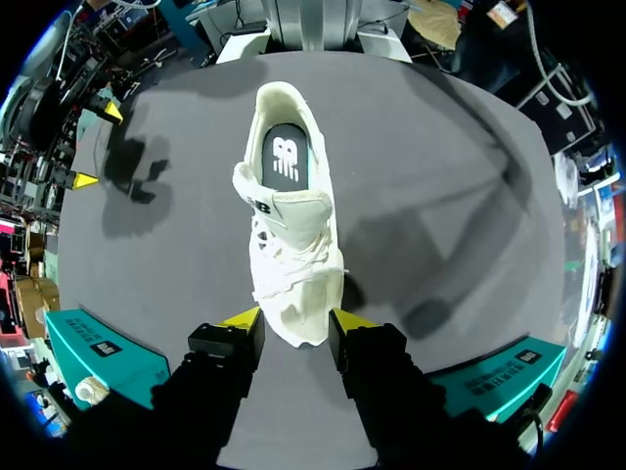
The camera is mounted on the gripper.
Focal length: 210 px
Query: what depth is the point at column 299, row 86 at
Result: 0.300 metres
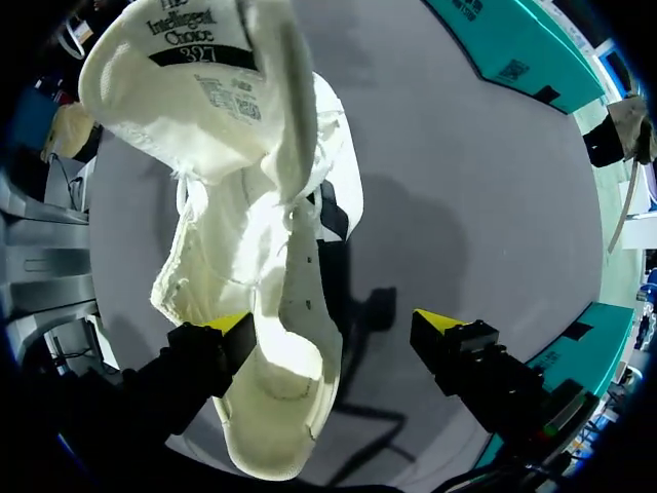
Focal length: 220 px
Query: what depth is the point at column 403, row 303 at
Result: 0.176 metres
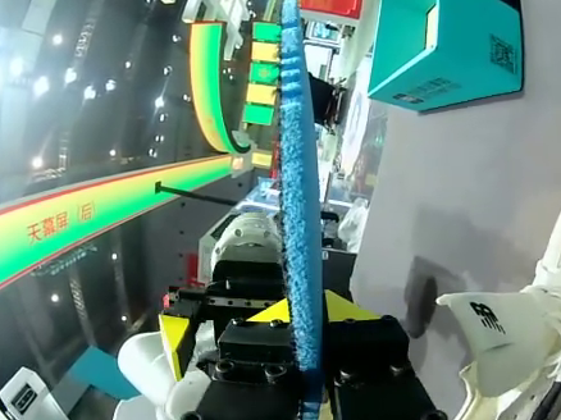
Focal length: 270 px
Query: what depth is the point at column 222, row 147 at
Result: 7.933 metres
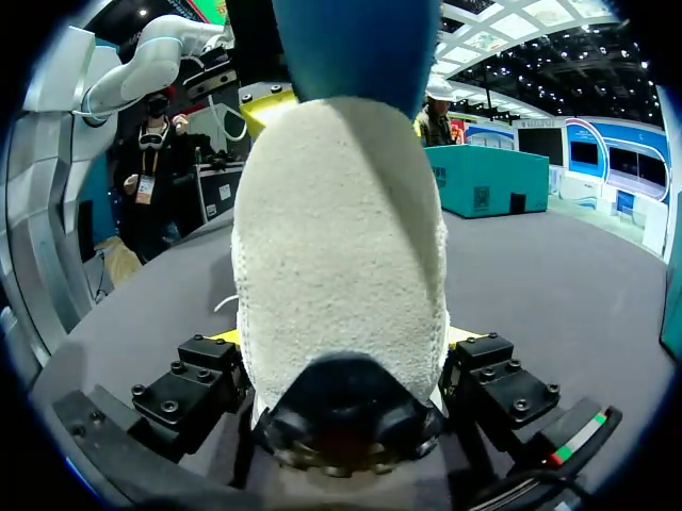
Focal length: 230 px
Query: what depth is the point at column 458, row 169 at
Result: 0.382 metres
